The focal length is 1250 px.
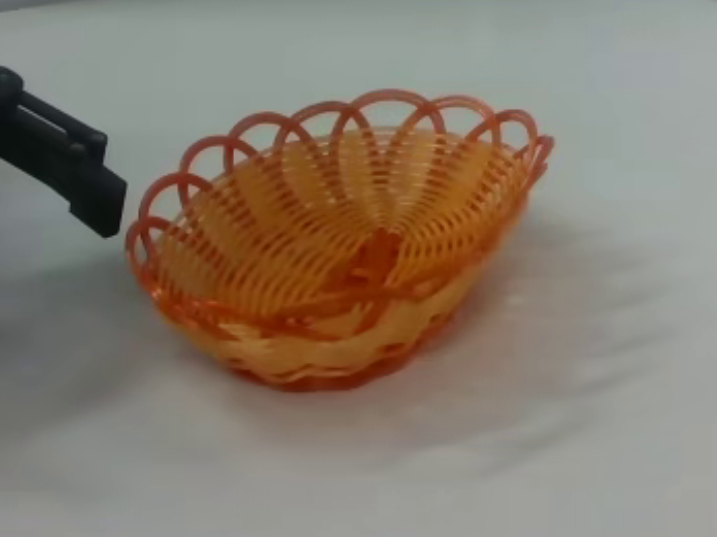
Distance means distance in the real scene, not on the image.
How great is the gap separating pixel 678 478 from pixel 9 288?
0.807 feet

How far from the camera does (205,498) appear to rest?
0.334m

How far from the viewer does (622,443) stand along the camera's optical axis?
0.348 meters

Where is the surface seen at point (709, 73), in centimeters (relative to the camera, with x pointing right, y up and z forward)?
(17.5, 9.8, 63.2)

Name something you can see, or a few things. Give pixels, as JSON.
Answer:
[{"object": "orange wire-loop basket", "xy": [335, 230]}]

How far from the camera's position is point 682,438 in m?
0.349

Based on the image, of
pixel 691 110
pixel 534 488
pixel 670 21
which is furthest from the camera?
pixel 670 21

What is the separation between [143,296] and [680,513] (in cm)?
20.4

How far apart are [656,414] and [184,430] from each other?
13.4 cm

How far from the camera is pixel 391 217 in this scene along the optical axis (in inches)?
17.88

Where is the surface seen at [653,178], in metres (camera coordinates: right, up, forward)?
(0.119, 0.037, 0.513)

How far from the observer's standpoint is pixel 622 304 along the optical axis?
0.418 meters

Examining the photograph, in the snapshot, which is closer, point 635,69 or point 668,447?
point 668,447

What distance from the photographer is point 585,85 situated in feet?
2.054

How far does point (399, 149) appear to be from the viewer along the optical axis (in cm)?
46.6

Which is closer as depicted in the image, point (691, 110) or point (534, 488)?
point (534, 488)

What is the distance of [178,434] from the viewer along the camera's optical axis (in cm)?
36.2

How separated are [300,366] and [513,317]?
8.3 cm
